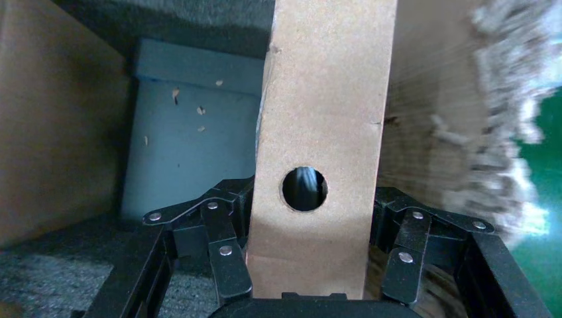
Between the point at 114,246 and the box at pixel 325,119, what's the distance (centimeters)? 24.4
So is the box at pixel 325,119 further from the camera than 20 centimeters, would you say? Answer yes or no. no
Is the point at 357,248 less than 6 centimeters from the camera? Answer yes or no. no
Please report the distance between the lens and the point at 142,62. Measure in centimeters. 28.8
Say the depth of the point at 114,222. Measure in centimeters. 31.2
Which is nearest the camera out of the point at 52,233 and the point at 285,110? point at 285,110
